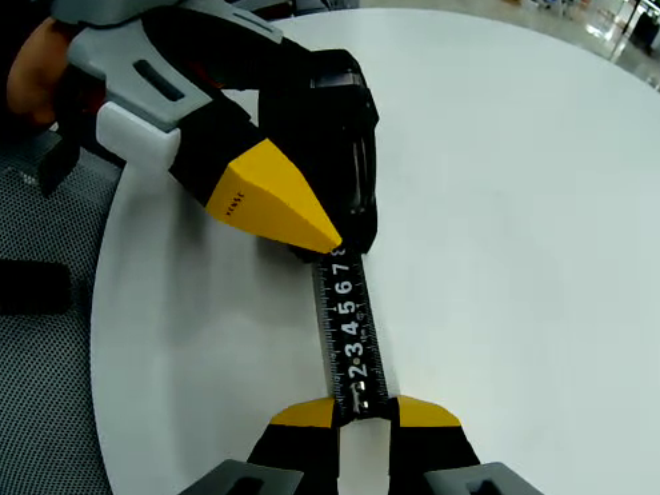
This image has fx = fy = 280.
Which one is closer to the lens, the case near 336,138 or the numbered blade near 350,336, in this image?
case
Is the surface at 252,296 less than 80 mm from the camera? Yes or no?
No.
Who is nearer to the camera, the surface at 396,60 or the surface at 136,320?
surface at 136,320
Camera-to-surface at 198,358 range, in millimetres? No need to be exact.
141
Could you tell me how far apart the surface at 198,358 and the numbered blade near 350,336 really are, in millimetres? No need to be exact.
91
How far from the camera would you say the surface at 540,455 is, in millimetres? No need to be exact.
92
